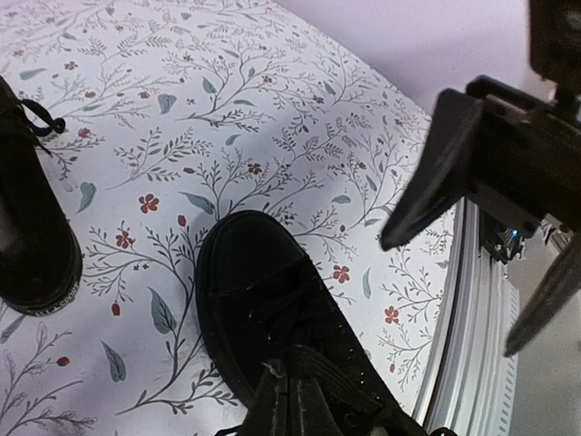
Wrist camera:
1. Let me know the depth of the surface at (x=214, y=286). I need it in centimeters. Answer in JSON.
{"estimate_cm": 17.4}
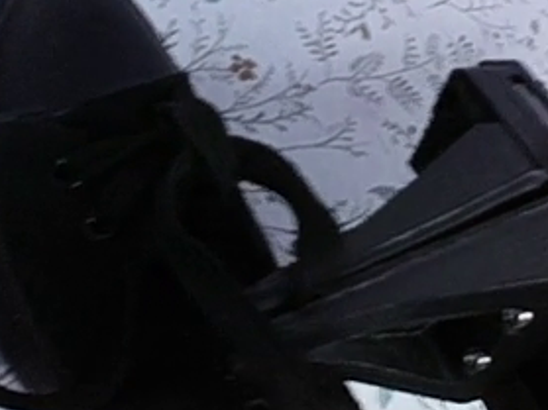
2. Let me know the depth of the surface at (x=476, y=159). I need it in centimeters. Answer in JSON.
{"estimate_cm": 15.3}
